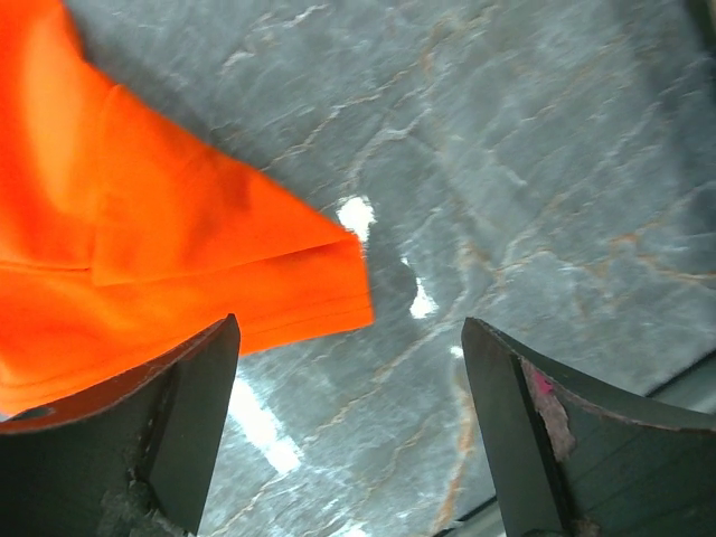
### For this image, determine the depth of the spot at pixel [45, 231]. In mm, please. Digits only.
155

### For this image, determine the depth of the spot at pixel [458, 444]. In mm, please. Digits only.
205

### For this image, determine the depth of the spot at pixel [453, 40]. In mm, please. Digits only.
177

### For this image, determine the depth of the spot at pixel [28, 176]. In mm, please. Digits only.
153

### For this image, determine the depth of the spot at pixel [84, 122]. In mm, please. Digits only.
146

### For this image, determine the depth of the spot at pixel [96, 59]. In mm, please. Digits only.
163

